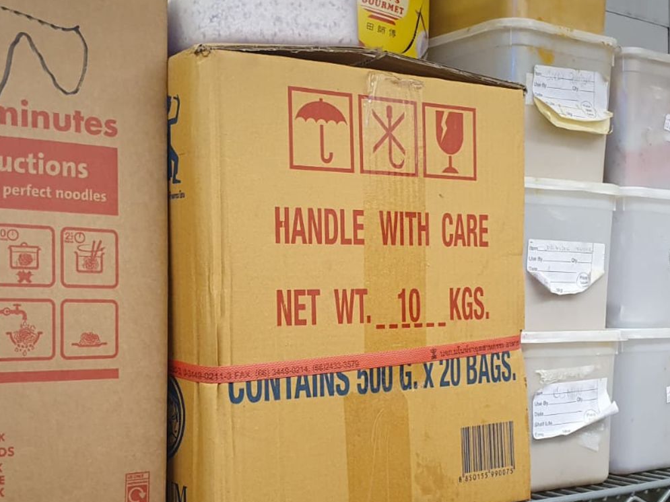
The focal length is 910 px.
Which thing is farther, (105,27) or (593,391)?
(593,391)

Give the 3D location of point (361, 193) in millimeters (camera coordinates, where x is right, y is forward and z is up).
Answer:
(25, 867, 53)

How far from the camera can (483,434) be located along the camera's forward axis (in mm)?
928

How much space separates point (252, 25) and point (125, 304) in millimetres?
278

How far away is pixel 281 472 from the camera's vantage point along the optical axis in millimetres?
797

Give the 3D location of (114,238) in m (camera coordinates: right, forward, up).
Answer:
(-0.19, 0.79, 0.01)

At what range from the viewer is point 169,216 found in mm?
834

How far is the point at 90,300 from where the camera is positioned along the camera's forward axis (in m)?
0.77

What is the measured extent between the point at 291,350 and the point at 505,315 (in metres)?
0.26

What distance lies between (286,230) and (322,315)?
8 cm

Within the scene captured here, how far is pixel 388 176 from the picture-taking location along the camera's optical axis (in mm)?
886

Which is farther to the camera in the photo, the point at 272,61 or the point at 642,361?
the point at 642,361

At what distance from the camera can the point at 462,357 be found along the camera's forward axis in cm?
92

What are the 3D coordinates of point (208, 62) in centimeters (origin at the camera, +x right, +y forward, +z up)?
(-11, 79, 16)

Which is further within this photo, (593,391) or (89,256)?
(593,391)

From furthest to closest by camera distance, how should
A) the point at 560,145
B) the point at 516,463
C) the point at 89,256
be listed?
the point at 560,145 → the point at 516,463 → the point at 89,256

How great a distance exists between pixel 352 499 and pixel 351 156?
0.32 m

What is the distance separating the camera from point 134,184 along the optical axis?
2.64ft

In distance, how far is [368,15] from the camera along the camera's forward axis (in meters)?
1.09

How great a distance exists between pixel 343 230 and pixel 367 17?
13.5 inches

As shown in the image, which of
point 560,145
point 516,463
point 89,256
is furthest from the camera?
point 560,145

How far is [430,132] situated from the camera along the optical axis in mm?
920

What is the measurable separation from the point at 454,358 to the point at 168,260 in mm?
303
